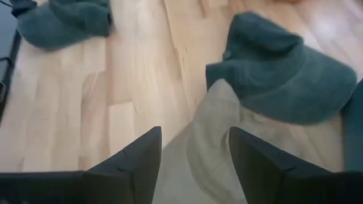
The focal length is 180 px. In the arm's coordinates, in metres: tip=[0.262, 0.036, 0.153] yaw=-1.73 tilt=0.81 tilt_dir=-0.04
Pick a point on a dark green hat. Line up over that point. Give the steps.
Dark green hat: pixel (281, 71)
Going straight down, the gripper lands at: (201, 163)
Error right in the image ≈ 0.116 m
Error up in the image ≈ 0.119 m
Image right, in the arm's axes = (cos(yaw), sin(yaw)) = (cos(-1.73), sin(-1.73)) = (-0.159, -0.987)
Image up, in the arm's axes = (-sin(yaw), cos(yaw)) = (0.987, -0.159)
Move = error right × image right + error up × image up = 0.116 × (-0.159, -0.987) + 0.119 × (0.987, -0.159) = (0.099, -0.133) m
Goal = tip + move = (0.262, 0.036) + (0.099, -0.133) = (0.361, -0.097) m
Length of the move = √(0.099² + (-0.133)²) = 0.166 m
Already lined up (within 0.02 m)? 0.166 ≥ 0.02, so no
